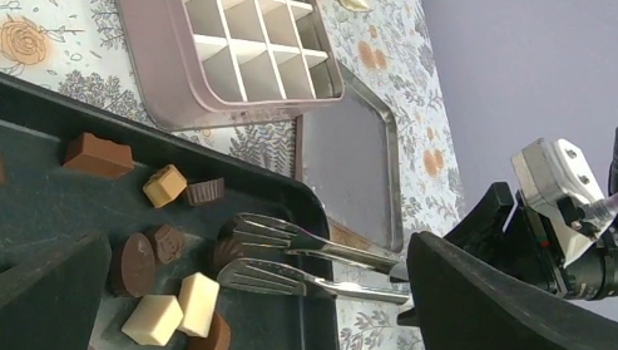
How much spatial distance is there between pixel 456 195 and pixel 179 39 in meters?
0.584

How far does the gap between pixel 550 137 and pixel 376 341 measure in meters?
0.489

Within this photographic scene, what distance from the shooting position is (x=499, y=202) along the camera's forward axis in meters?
0.391

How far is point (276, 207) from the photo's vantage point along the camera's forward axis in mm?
451

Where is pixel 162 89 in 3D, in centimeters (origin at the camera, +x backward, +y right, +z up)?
(-34.7, -9.7, 5.6)

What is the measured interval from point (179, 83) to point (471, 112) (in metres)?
0.675

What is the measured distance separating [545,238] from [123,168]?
0.898ft

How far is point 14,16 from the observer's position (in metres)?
0.294

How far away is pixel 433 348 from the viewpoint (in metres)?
0.130

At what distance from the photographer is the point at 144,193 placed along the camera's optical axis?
339mm

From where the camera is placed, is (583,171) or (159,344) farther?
(583,171)

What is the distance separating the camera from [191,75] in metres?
0.333

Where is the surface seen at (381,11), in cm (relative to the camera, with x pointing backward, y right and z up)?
(-76.3, 10.0, 22.9)

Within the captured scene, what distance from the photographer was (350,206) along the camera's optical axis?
0.548 metres

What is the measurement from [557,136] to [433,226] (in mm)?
277

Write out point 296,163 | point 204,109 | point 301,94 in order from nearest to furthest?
point 204,109
point 301,94
point 296,163

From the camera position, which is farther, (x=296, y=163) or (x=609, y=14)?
(x=609, y=14)

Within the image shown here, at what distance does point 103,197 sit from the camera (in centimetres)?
31.3

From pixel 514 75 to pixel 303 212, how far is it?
56.9 centimetres

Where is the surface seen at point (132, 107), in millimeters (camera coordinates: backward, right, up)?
(-349, -118, 45)

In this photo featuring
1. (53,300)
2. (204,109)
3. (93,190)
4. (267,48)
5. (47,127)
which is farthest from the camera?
(267,48)

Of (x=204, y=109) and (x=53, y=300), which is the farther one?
(x=204, y=109)

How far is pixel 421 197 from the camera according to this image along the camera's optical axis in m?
0.707
